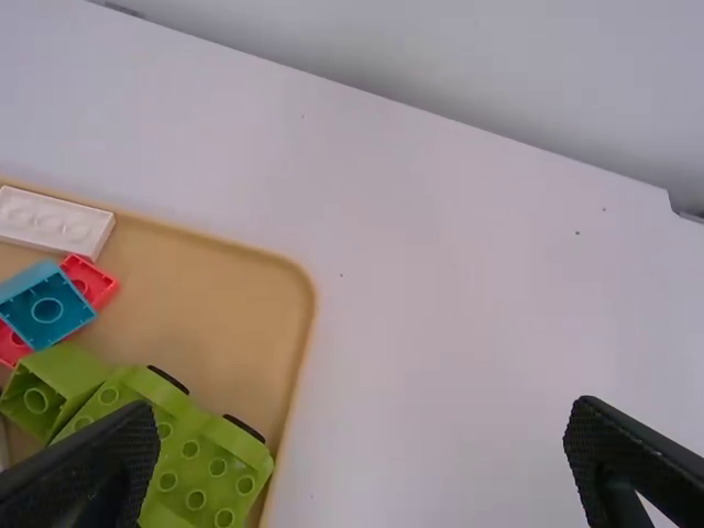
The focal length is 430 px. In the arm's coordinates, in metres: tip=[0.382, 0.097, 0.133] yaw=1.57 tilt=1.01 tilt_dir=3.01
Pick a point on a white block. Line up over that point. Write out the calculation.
White block: pixel (35, 220)
Going straight down, the gripper lands at: (298, 484)
Offset right in the picture: about -0.168 m
Offset up in the picture: about 0.134 m
Picture right, in the arm's axes = (cos(yaw), sin(yaw)) = (cos(1.57), sin(1.57)) = (0.001, 1.000)
Picture up, in the arm's axes = (-sin(yaw), cos(yaw)) = (-1.000, 0.001)
Move = offset right * picture right + offset up * picture up = -0.168 * (0.001, 1.000) + 0.134 * (-1.000, 0.001) = (-0.134, -0.168) m
New position = tip + move = (0.382, 0.097) + (-0.134, -0.168) = (0.248, -0.071) m
Length of the move = sqrt((-0.134)^2 + (-0.168)^2) = 0.215 m
Lined up before the move (within 0.02 m)? 0.215 >= 0.02, so no
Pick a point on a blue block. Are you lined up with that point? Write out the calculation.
Blue block: pixel (42, 305)
Going straight down, the gripper lands at: (298, 484)
Offset right in the picture: about -0.137 m
Offset up in the picture: about 0.074 m
Picture right, in the arm's axes = (cos(yaw), sin(yaw)) = (cos(1.57), sin(1.57)) = (0.001, 1.000)
Picture up, in the arm's axes = (-sin(yaw), cos(yaw)) = (-1.000, 0.001)
Move = offset right * picture right + offset up * picture up = -0.137 * (0.001, 1.000) + 0.074 * (-1.000, 0.001) = (-0.074, -0.137) m
New position = tip + move = (0.382, 0.097) + (-0.074, -0.137) = (0.308, -0.040) m
Length of the move = sqrt((-0.074)^2 + (-0.137)^2) = 0.156 m
Lined up (within 0.02 m)? 0.156 >= 0.02, so no
